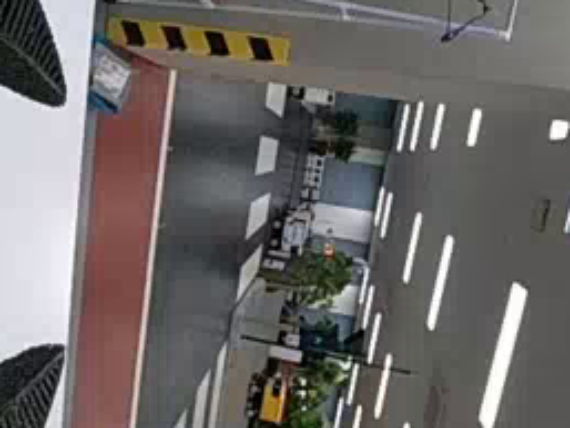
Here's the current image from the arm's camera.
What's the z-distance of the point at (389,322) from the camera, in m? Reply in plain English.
The point at (389,322) is at a depth of 9.416 metres.
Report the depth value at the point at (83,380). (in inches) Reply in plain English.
From where the picture was taken, the point at (83,380) is about 107.0 inches away.
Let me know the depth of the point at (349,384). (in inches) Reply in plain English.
In this image, the depth of the point at (349,384) is roughly 477.9 inches.
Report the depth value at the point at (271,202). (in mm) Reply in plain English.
The depth of the point at (271,202) is 8748 millimetres.
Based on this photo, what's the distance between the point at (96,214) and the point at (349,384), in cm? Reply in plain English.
The distance from the point at (96,214) to the point at (349,384) is 1087.0 centimetres.
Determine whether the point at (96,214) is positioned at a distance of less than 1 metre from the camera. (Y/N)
N
